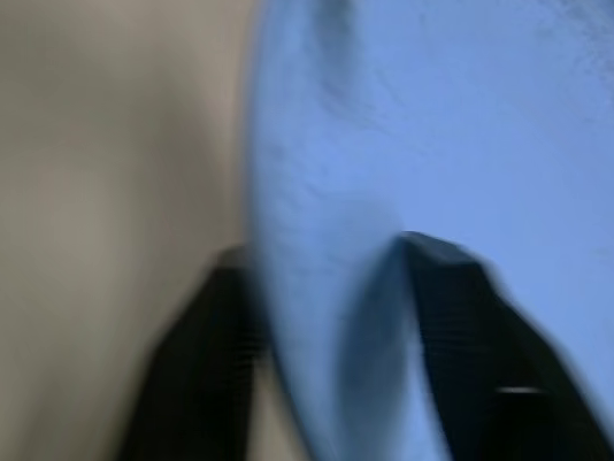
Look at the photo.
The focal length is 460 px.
**Question:** Checking: how far is the surface at (408,30) from my camera right now?
**Answer:** 10.9 cm

**Question:** How far away does the surface at (365,60) sit from the point where this was shot?
**Answer:** 10.1 cm

**Question:** How far from the surface at (380,238) is the surface at (408,30)?
**Answer:** 5.2 cm

